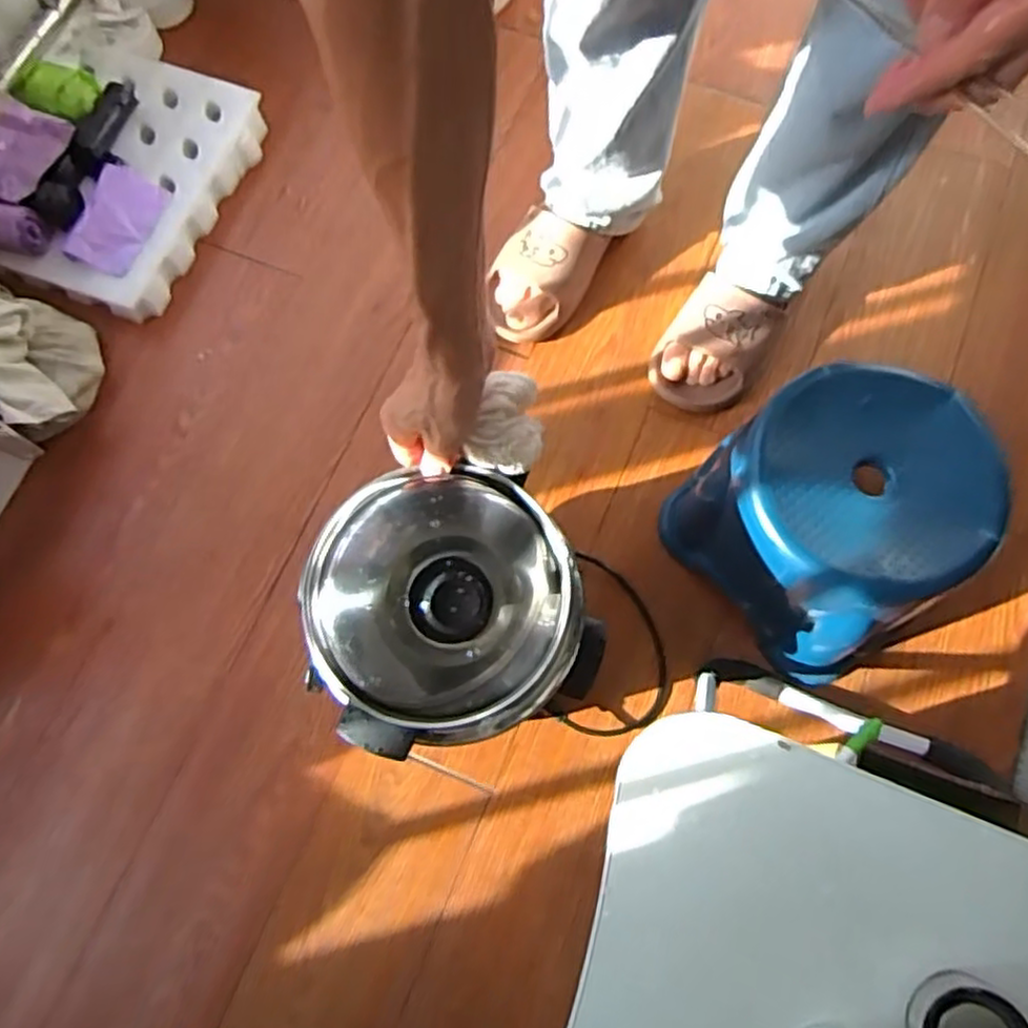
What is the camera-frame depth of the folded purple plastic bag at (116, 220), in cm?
89.3
